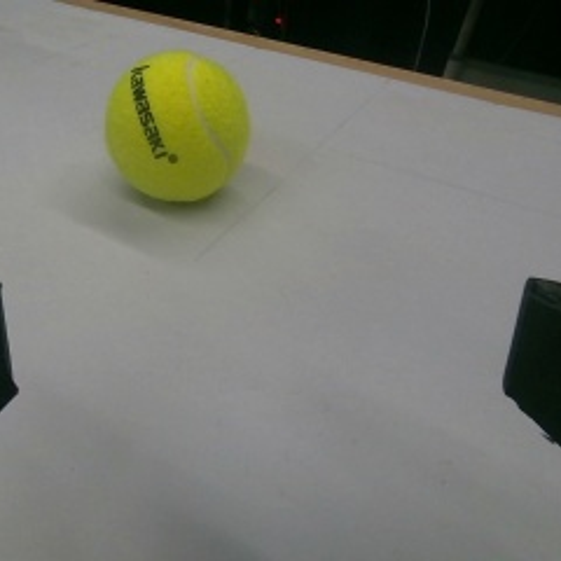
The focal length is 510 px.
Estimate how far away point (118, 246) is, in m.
0.217
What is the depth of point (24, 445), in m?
0.145
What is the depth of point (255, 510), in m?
0.134
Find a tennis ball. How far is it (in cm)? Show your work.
Position in the image: (178, 113)
Endpoints: (177, 52), (177, 199)
Size in pixels = 199 − 52 = 147 px
Real size ≈ 6.0 cm
Distance from the camera = focal length × real size / size in pixels = 510 × 6.0 / 147 = 20.8 cm
